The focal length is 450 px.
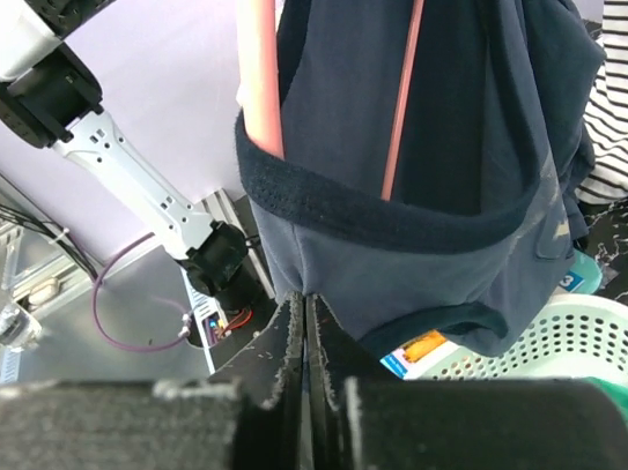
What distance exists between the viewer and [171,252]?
56.6 centimetres

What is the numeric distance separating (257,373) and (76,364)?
2.562ft

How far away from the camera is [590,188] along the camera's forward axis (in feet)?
1.880

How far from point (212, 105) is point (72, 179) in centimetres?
27.7

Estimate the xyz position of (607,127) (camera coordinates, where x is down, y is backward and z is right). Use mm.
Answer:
(-150, -627, 409)

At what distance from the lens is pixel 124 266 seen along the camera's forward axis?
2.853ft

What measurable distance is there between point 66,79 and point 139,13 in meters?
0.298

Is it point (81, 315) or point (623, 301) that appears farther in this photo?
point (81, 315)

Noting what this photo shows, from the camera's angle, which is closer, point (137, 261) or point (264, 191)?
point (264, 191)

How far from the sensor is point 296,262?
14.5 cm

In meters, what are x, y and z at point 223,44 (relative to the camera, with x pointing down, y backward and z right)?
(-0.324, -0.768, -0.153)

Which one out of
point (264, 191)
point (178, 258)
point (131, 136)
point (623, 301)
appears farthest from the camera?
point (131, 136)

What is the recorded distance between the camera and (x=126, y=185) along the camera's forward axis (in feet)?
1.678

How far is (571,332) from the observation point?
0.430 meters

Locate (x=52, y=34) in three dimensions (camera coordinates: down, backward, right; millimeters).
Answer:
(-144, -321, -187)

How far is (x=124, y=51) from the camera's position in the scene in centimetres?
71.3

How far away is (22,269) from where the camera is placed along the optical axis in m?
1.014

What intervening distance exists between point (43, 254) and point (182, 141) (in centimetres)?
47.1

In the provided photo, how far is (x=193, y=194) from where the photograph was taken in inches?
35.84

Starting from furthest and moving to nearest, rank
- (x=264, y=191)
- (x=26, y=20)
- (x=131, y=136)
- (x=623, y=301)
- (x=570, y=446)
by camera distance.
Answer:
(x=131, y=136) → (x=623, y=301) → (x=26, y=20) → (x=264, y=191) → (x=570, y=446)

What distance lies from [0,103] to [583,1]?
0.959 meters

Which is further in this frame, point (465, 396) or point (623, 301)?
point (623, 301)

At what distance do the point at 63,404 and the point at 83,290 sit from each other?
0.944 meters
